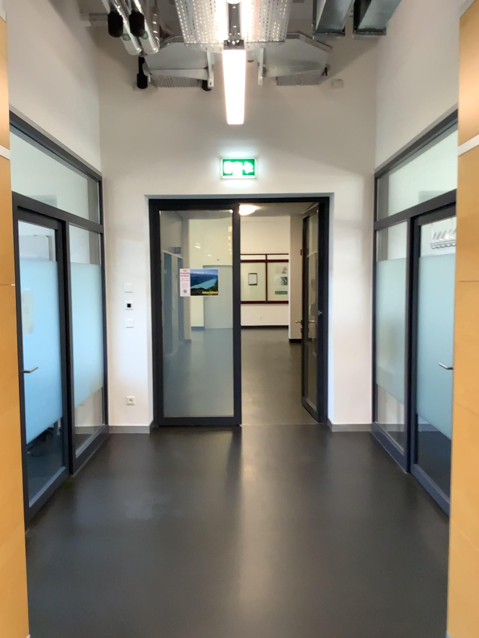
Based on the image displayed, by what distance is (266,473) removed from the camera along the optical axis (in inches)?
167

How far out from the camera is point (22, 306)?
11.9 feet

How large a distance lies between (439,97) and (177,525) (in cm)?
332

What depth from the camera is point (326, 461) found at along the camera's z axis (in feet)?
14.8

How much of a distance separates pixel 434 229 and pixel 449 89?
0.94 metres

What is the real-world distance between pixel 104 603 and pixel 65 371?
1.97 m

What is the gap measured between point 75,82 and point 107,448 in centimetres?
328

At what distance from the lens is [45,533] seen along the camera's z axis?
333cm

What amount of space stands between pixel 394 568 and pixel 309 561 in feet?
1.50

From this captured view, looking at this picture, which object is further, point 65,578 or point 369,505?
point 369,505

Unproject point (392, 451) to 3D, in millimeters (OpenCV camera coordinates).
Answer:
(1343, 1220, 4633)

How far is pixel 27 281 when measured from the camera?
12.3 feet

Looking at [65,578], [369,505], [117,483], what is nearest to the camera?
[65,578]

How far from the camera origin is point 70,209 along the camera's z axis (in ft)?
13.9

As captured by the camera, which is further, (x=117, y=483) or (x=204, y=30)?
(x=117, y=483)

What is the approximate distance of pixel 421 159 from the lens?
393 centimetres

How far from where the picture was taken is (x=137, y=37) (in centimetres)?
388

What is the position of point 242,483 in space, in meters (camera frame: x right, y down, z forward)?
(0.03, 1.32, 4.06)

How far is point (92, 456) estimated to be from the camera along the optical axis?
473 centimetres

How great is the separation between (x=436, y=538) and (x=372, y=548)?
1.37 feet

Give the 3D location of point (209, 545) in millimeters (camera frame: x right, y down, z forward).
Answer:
(-172, 1393, 3146)

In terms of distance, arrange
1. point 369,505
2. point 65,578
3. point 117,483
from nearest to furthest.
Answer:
point 65,578
point 369,505
point 117,483
